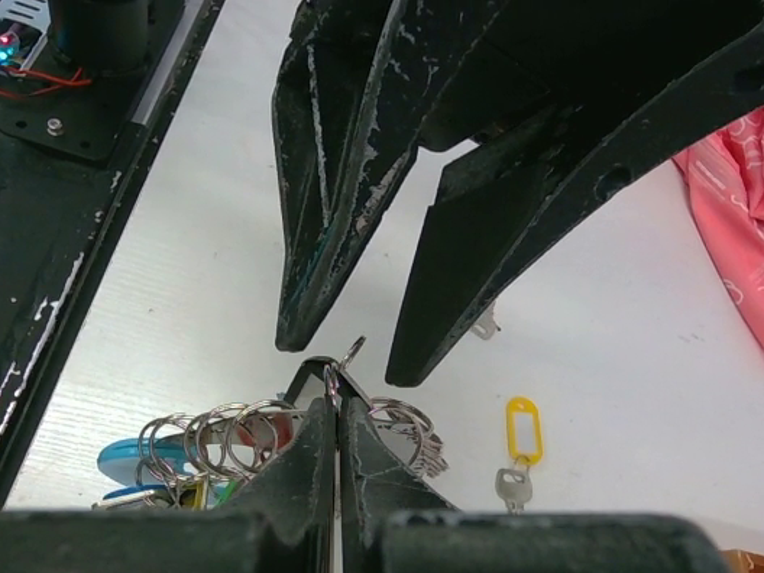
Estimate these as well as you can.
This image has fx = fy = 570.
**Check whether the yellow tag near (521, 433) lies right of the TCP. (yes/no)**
yes

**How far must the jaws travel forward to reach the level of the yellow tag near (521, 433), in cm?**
11.0 centimeters

